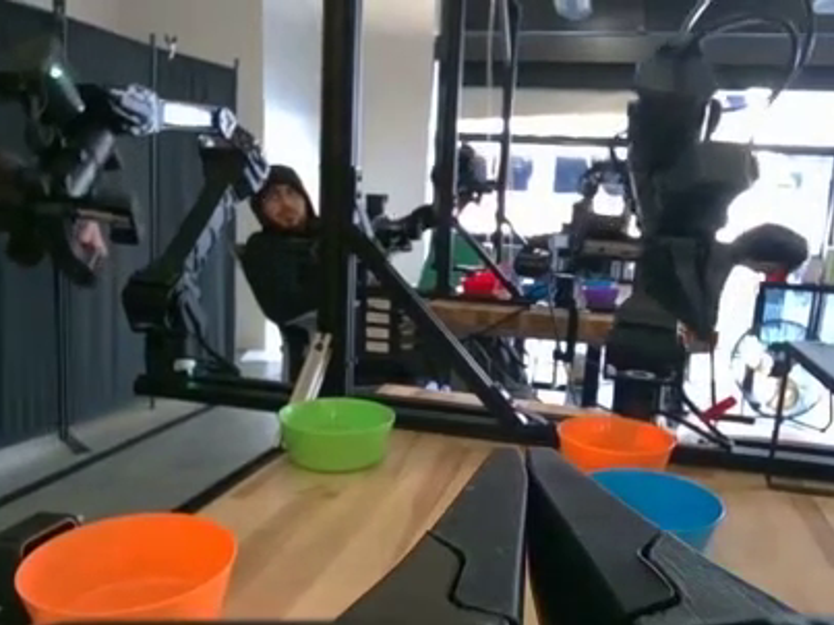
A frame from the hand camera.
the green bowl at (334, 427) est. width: 10.6 centimeters
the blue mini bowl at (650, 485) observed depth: 56.4 centimeters
